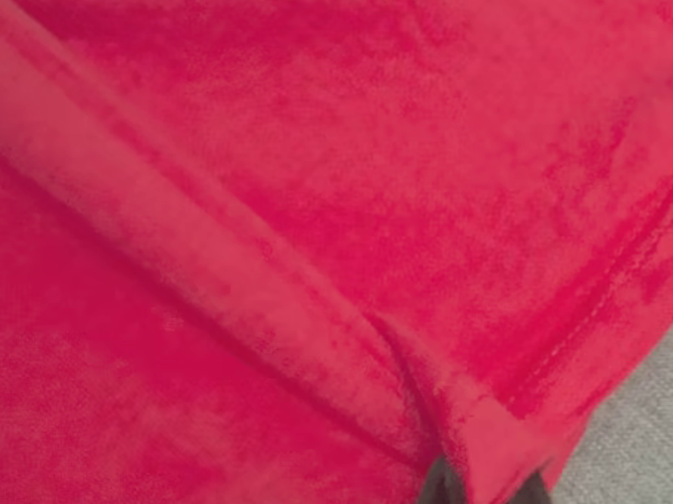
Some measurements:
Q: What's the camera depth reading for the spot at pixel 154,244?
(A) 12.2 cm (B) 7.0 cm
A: A
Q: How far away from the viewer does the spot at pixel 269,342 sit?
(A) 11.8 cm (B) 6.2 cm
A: A
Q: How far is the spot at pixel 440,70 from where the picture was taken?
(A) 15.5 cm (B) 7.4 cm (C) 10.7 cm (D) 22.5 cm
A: A
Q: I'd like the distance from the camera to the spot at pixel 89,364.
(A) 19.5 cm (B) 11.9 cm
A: B
